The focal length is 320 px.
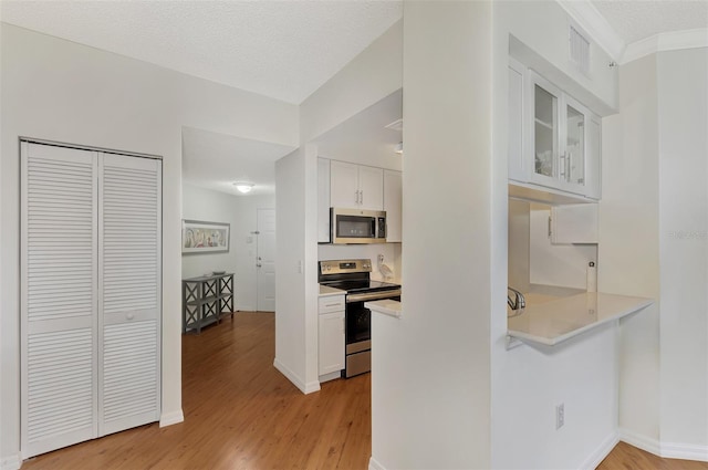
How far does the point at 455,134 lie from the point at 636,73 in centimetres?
177

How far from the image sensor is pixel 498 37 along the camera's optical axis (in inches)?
52.4

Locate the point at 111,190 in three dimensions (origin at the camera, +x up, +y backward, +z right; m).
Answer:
(0.32, -2.35, -1.77)

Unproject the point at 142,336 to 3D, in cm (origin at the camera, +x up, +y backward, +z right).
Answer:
(-78, -246, -162)

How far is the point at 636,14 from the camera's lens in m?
1.87

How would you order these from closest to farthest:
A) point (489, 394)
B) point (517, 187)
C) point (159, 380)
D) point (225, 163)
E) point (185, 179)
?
point (489, 394) → point (517, 187) → point (159, 380) → point (225, 163) → point (185, 179)

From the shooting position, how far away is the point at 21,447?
2.06 m

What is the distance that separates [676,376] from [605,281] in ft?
2.26

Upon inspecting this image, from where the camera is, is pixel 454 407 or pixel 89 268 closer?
pixel 454 407

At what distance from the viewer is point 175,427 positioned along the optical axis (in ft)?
8.09

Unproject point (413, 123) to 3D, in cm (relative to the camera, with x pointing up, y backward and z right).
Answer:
(58, -169, 31)

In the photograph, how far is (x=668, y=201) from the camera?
2.10 metres

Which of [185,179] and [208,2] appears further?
[185,179]

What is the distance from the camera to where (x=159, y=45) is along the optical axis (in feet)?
7.36

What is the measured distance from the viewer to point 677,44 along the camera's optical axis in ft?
6.76

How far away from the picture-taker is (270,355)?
13.1ft

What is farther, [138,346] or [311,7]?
[138,346]

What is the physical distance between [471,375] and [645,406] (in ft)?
5.72

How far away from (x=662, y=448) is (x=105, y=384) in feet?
12.5

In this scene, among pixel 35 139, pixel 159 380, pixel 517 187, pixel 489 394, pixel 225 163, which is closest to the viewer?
pixel 489 394

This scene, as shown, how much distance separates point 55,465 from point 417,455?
2.29 m

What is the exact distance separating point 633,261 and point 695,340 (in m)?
0.58

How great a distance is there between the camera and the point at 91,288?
2285 millimetres
